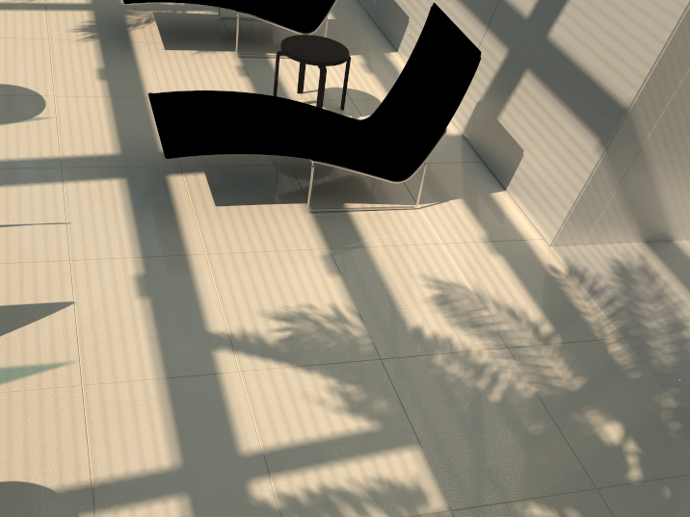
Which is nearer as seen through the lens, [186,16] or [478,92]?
[478,92]

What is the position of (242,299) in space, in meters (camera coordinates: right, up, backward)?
(-0.62, -0.25, -5.11)

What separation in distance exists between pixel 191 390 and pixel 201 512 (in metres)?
0.83

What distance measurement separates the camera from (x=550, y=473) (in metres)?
4.23

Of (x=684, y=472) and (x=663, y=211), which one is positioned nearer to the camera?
(x=684, y=472)

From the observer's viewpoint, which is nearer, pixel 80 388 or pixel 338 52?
pixel 80 388

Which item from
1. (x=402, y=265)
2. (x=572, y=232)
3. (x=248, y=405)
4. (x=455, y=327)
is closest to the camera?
(x=248, y=405)

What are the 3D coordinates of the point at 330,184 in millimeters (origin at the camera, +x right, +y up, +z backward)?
(-109, 536, -6422)

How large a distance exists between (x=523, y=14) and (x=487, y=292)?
2.51 m

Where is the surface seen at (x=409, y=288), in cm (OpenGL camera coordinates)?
(41, -19, -545)

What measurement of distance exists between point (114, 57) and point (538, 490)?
5518 mm

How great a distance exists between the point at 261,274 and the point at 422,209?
4.99ft

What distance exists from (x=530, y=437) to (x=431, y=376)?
0.66 meters

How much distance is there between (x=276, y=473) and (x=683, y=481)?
216cm

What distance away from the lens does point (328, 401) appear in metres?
4.46

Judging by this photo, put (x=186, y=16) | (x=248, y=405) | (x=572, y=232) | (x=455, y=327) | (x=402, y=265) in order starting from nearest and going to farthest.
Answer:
(x=248, y=405) → (x=455, y=327) → (x=402, y=265) → (x=572, y=232) → (x=186, y=16)

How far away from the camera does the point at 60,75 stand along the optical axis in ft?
24.0

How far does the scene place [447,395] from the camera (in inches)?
182

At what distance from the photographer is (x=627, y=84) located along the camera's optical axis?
5.66 meters

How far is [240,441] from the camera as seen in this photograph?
414cm

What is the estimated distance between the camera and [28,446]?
3937 mm

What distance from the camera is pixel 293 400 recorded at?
444 cm

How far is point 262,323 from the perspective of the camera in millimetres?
4942
